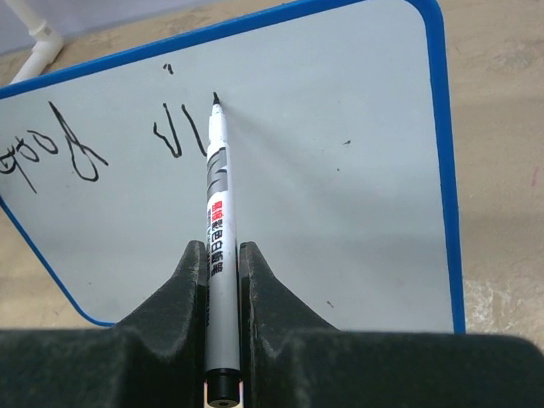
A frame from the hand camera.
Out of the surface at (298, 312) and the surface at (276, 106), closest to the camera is the surface at (298, 312).
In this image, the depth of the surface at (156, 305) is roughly 9.1 centimeters.
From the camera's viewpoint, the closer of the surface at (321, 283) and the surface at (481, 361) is the surface at (481, 361).
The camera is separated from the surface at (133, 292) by 31.1 centimeters.
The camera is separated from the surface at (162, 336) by 7.6 centimeters.
